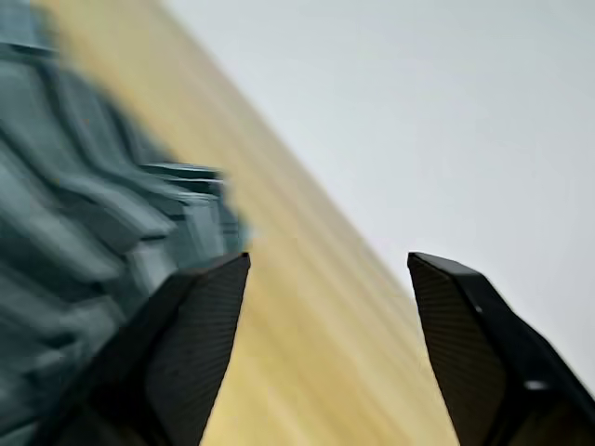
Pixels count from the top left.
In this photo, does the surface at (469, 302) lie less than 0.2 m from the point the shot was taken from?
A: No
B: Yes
B
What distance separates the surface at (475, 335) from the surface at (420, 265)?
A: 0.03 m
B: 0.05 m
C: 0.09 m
A
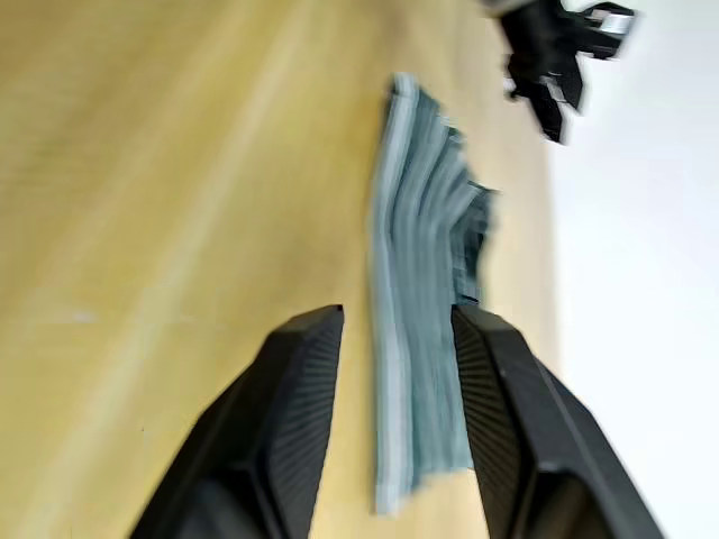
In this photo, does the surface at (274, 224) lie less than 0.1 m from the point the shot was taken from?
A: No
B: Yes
A
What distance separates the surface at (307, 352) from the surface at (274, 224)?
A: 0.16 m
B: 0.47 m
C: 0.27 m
A
